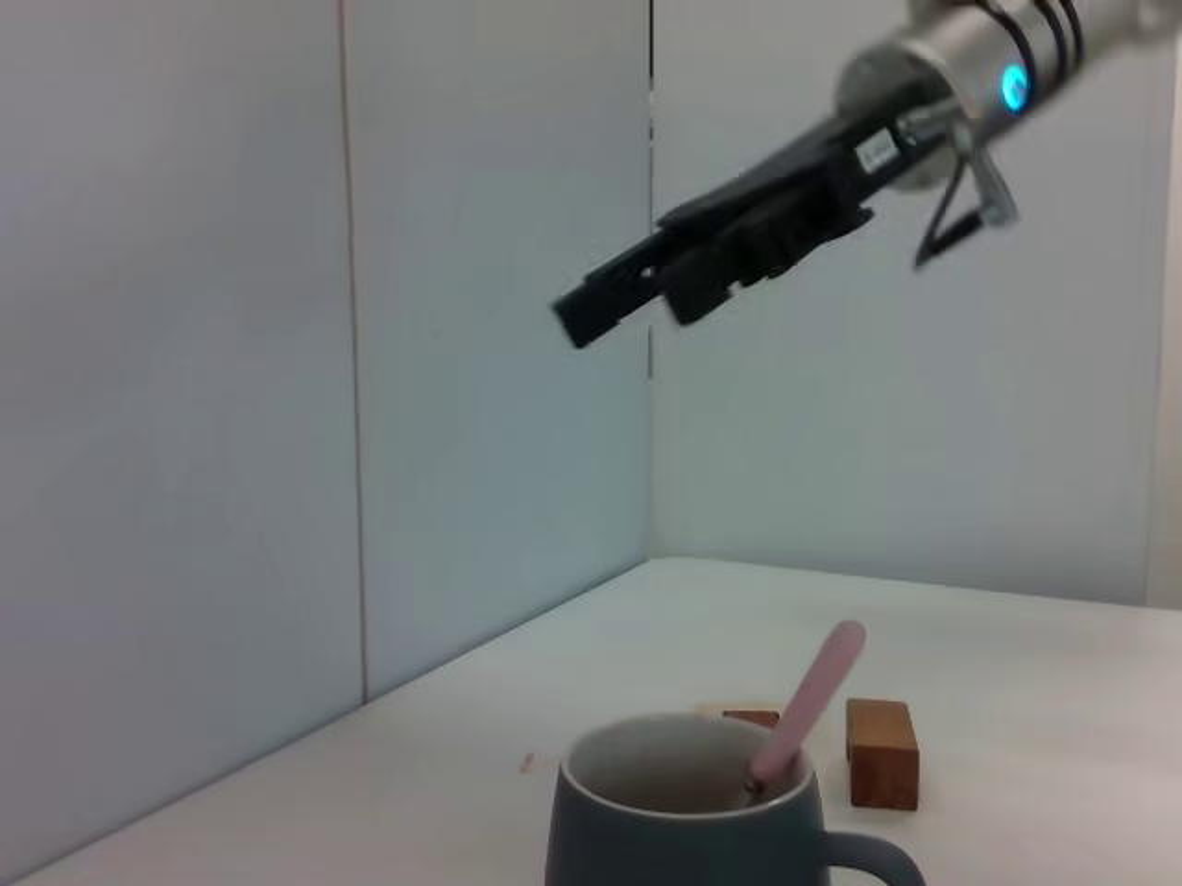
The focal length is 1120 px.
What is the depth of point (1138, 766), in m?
0.579
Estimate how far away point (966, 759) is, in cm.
59.2
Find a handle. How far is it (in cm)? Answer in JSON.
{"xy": [809, 704], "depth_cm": 37.6}
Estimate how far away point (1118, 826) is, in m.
0.514
